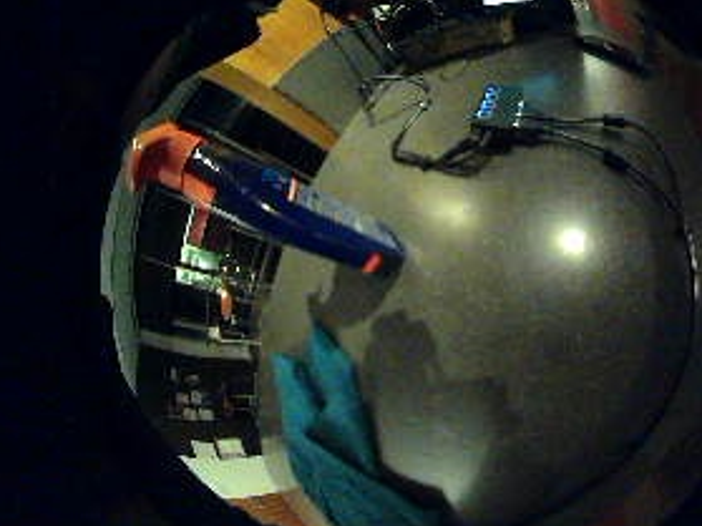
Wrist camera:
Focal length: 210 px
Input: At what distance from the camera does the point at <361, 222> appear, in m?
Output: 0.153 meters
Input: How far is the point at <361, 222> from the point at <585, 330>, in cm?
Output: 17.0 centimeters
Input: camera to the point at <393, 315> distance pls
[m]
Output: 0.174 meters
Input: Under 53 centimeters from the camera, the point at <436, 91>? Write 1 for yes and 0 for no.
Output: 1
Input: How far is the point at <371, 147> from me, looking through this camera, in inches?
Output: 11.4 inches
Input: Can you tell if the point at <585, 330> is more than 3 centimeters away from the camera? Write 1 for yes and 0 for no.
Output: 1
